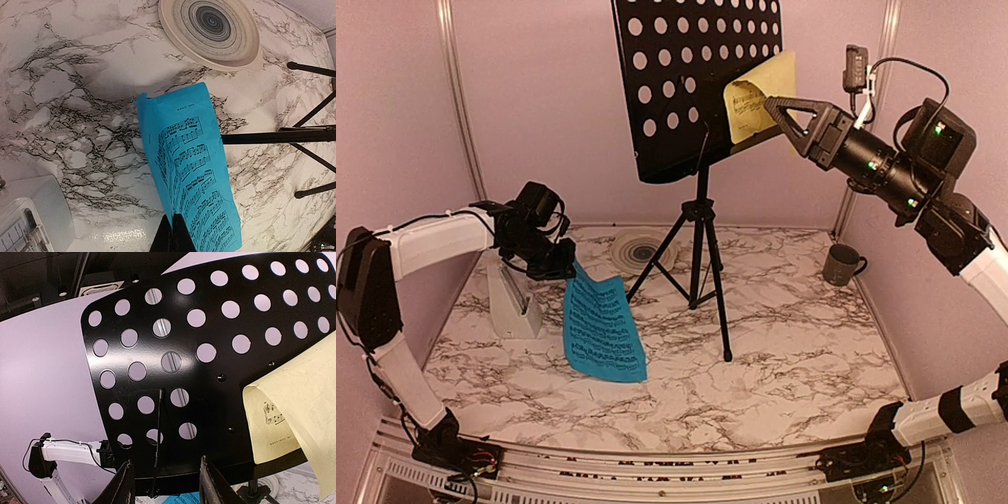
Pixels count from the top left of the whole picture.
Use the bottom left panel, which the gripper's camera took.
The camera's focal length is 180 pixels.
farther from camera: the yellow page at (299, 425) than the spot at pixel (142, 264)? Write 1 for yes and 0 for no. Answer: 0
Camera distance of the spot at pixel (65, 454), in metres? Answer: Around 0.423m.
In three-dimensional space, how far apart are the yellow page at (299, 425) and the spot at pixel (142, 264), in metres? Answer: Best guess: 4.113m.
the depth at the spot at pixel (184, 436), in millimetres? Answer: 212mm, roughly.
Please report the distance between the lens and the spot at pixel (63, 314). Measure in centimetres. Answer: Looks like 68.5cm.
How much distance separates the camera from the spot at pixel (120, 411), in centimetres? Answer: It's 22.7cm away.
